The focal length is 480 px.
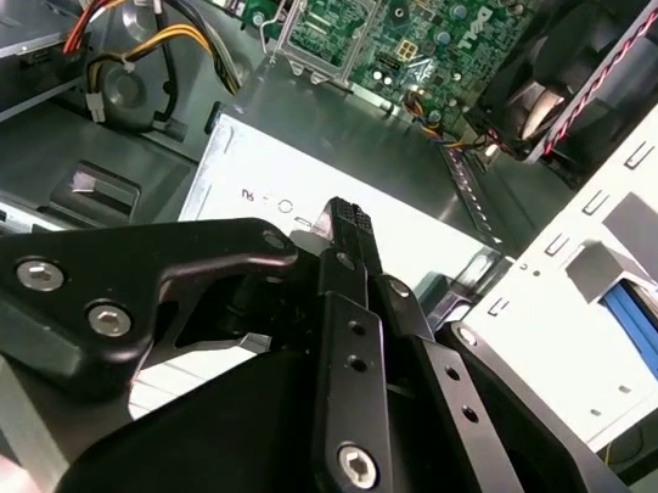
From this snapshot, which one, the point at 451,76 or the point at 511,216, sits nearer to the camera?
the point at 511,216

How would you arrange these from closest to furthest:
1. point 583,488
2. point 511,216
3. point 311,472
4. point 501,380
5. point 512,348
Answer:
point 311,472 → point 583,488 → point 501,380 → point 511,216 → point 512,348

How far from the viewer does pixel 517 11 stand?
0.960 feet

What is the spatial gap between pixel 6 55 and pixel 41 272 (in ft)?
0.722

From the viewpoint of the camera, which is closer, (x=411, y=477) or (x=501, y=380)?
(x=411, y=477)

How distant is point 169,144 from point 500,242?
246mm

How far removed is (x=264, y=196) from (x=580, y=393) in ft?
1.424

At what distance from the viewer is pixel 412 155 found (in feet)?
0.916

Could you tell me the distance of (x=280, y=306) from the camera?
114 millimetres

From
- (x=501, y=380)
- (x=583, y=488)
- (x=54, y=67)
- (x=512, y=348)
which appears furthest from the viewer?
(x=512, y=348)

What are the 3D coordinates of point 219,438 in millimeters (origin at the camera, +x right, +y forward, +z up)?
(-16, 67, -27)

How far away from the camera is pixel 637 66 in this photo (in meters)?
0.177

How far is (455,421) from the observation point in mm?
80

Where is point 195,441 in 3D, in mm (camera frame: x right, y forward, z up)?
(-18, 64, -27)

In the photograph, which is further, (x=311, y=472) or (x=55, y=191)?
(x=55, y=191)

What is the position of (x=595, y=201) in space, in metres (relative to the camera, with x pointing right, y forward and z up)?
(0.104, 0.191, 0.018)

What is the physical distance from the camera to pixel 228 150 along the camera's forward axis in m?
0.201

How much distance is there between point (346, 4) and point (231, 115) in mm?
144

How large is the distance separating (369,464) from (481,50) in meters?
0.301

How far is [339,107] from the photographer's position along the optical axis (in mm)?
284

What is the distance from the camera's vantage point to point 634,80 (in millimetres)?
180

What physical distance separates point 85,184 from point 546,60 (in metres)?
0.217

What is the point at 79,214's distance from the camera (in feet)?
0.725
